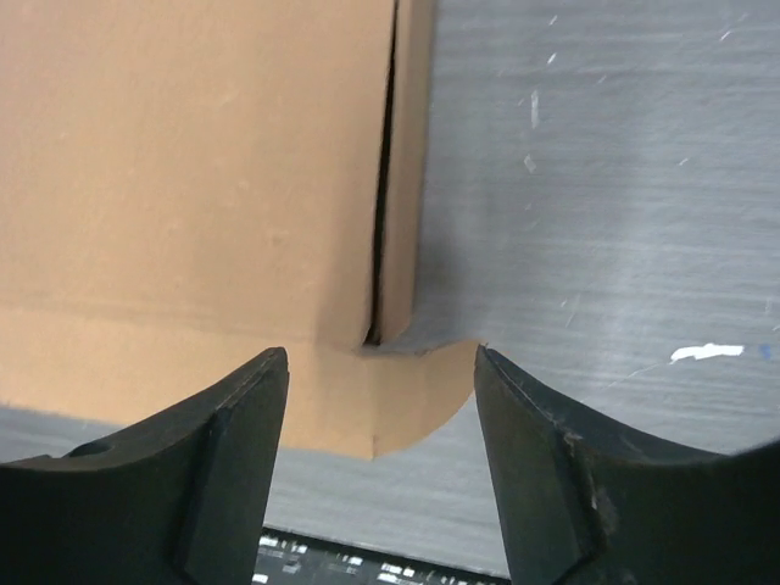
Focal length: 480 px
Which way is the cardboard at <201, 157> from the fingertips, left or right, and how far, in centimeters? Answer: I'd say 7.3 centimeters to the left.
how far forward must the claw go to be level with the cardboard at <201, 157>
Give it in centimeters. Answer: I'd say 8.8 centimeters.
